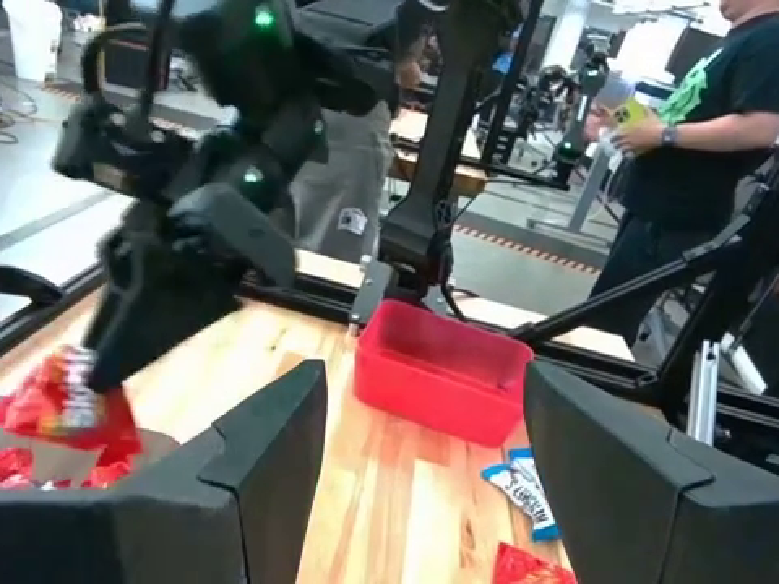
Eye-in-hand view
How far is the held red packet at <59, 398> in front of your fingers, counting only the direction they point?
0.126 m
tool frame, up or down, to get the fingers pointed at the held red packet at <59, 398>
down
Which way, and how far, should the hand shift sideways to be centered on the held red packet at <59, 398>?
0.169 m left
